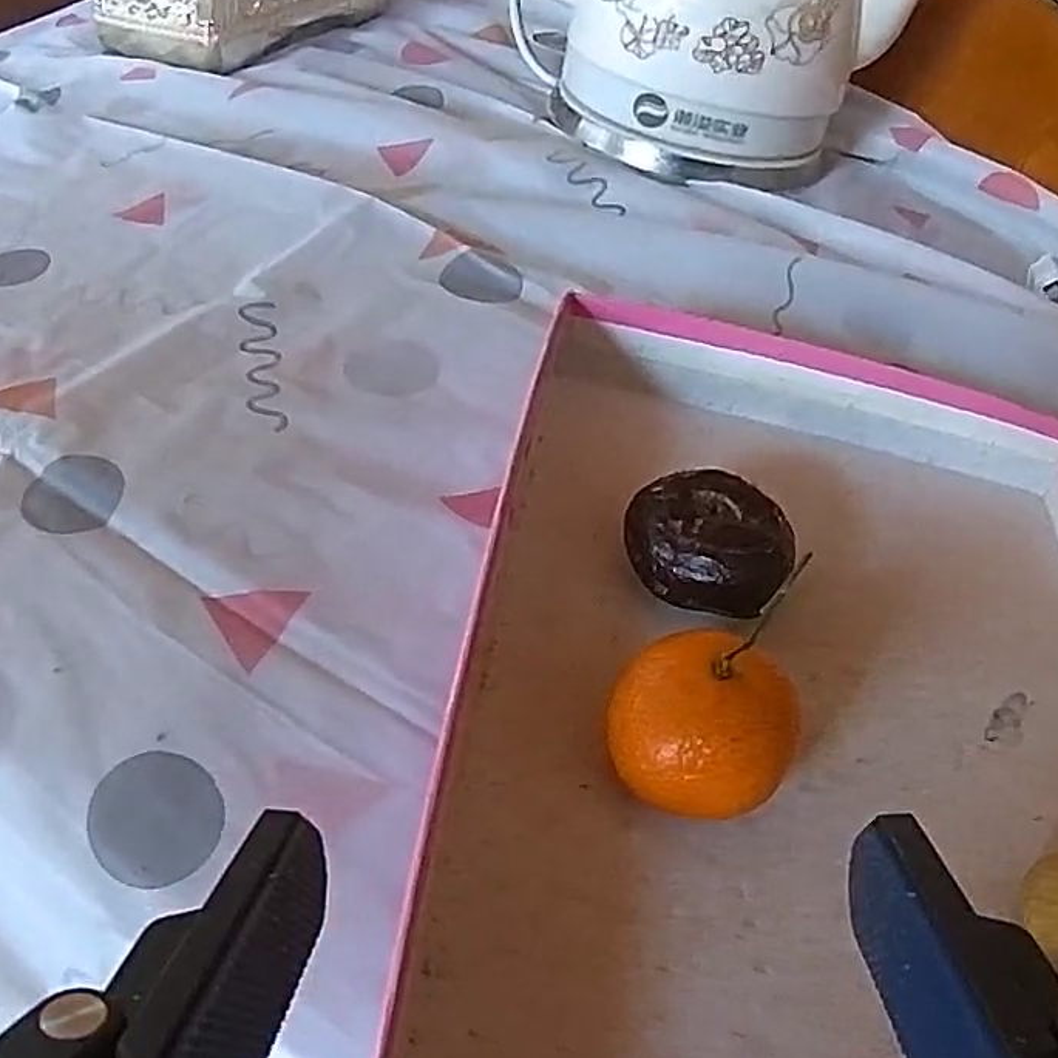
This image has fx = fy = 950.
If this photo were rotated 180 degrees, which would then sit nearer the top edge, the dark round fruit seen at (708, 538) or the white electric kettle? The dark round fruit.
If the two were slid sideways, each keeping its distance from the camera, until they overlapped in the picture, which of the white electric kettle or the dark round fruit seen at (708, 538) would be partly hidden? The white electric kettle.
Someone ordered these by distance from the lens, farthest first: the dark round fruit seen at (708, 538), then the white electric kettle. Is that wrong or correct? Wrong.
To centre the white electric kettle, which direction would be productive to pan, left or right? Right.
